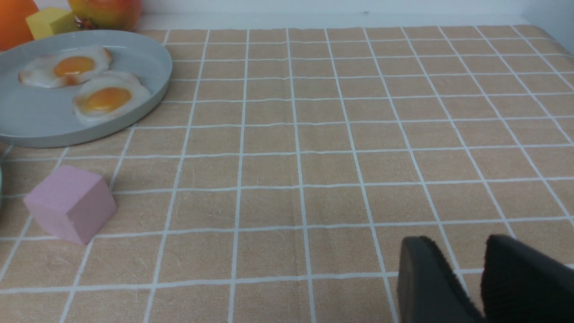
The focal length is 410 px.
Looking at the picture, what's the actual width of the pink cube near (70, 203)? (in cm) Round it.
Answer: roughly 5 centimeters
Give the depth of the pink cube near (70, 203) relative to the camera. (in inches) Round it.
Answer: Roughly 10 inches.
